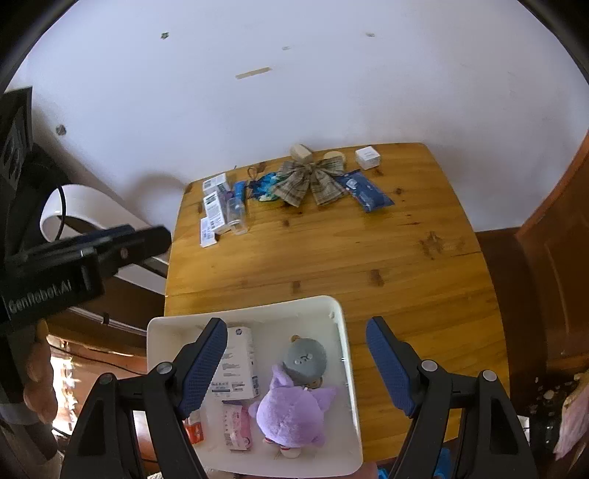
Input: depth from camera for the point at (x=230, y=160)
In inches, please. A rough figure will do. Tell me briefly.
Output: The z-distance from the camera to the point at (x=230, y=160) is 20 in.
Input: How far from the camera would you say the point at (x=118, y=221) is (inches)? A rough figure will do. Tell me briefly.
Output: The point at (x=118, y=221) sits 14 in from the camera.
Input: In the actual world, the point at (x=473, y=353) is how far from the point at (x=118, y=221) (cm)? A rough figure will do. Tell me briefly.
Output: The point at (x=118, y=221) lies at a distance from the point at (x=473, y=353) of about 72 cm.
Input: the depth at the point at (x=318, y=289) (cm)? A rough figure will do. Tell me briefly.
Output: From the lens, the point at (x=318, y=289) is about 38 cm away.
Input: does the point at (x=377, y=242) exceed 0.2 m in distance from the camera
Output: Yes.
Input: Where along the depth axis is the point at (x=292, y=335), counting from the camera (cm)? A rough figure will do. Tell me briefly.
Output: In camera coordinates, the point at (x=292, y=335) has a depth of 35 cm.
